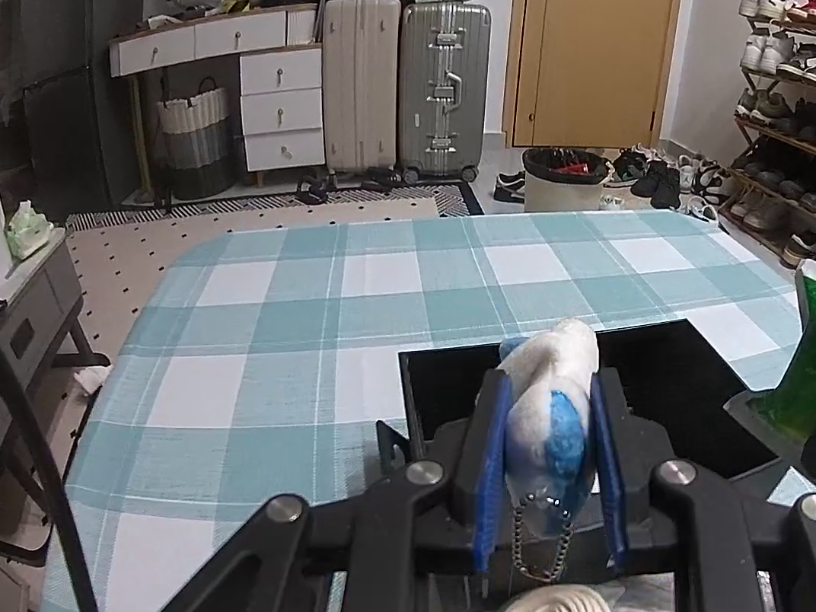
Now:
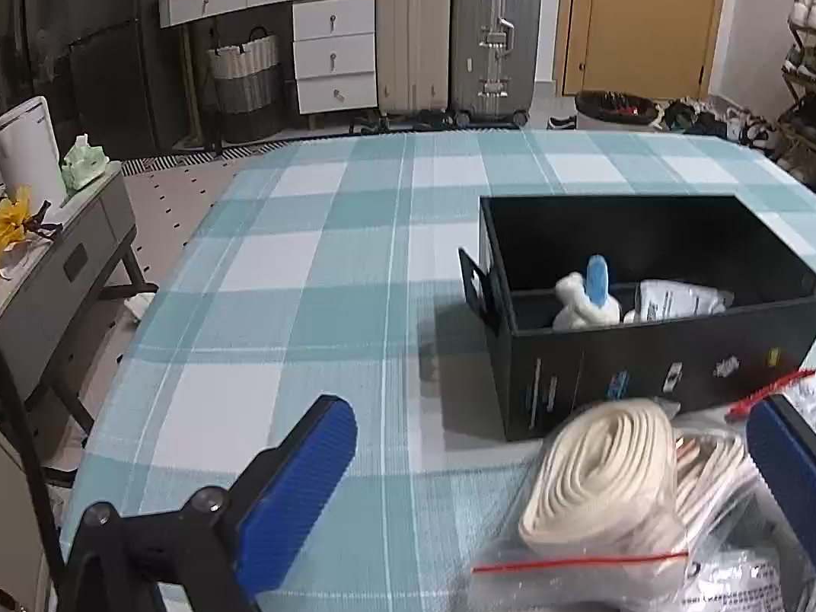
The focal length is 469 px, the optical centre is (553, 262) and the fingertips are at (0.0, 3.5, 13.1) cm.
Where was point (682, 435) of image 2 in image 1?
out of view
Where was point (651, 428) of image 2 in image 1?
out of view
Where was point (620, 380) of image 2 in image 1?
[558, 567]
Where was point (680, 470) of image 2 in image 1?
out of view
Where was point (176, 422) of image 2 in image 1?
[119, 577]
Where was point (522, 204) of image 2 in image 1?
[445, 358]
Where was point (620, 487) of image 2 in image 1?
out of view
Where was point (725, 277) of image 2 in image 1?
[674, 406]
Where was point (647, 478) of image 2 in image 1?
out of view
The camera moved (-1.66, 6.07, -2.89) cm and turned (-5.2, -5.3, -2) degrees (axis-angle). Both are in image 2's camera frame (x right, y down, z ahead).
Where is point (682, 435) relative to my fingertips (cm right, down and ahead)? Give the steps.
Match in image 1: out of view, so can't triangulate
Depth ≈ 20.0 cm
Right of the camera ≈ 6.0 cm
Down from the camera ≈ 8.0 cm
Offset = (right, down, depth) − fingertips = (6.0, 8.0, 20.0) − (0.0, 3.5, 13.1) = (6.0, 4.5, 6.9) cm
Between the fingers? no
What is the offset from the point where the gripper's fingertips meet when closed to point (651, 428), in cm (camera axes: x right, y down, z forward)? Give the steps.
Match in image 1: out of view, so can't triangulate
Depth ≈ 18.0 cm
Right of the camera ≈ 4.0 cm
Down from the camera ≈ 6.8 cm
Offset = (right, down, depth) − fingertips = (4.0, 6.8, 18.0) − (0.0, 3.5, 13.1) = (4.0, 3.3, 4.9) cm
Between the fingers? no
